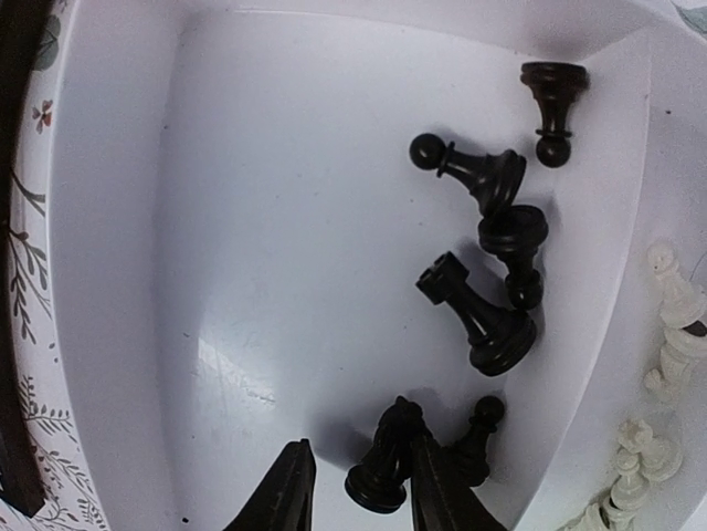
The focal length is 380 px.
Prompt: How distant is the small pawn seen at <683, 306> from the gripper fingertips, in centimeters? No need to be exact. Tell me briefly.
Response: The small pawn seen at <683, 306> sits 10 centimeters from the gripper's fingertips.

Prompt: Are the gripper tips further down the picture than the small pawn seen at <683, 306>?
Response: Yes.

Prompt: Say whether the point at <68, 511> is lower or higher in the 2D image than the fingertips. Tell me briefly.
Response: The point at <68, 511> is lower in the 2D image.

